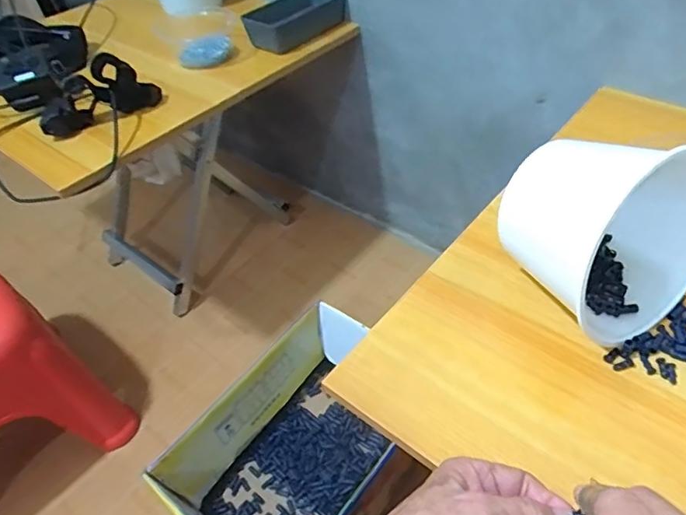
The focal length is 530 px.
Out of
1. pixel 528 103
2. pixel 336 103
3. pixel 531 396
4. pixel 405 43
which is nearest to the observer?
pixel 531 396

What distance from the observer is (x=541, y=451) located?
397 millimetres

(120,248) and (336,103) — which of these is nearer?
(336,103)

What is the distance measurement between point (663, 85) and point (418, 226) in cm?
62.8

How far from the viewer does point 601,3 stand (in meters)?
0.679

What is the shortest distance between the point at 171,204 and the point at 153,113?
64.9 centimetres

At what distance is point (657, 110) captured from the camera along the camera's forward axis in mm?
658

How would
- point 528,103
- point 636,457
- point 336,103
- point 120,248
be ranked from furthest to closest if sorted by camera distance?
point 120,248
point 336,103
point 528,103
point 636,457

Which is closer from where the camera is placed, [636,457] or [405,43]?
[636,457]

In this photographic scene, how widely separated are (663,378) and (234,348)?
877 millimetres

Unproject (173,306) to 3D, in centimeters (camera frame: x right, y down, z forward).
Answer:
(-37.5, 10.9, 121.3)

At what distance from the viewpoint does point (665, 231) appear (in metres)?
0.444

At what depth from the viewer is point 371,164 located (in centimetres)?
122.5

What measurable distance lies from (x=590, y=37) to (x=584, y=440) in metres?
0.574

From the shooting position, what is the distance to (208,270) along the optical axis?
1.325 meters

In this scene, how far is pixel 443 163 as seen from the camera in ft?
3.487

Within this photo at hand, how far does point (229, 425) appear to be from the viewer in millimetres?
875

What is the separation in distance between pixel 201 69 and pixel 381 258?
0.585 metres

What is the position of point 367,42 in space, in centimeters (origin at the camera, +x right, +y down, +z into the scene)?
(4.6, -40.7, 98.9)

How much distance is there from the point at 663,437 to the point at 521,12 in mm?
624

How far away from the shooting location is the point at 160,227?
1.507m

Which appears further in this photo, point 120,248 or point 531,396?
point 120,248

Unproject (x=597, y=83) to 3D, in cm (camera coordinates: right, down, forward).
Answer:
(37.1, -25.3, 74.3)
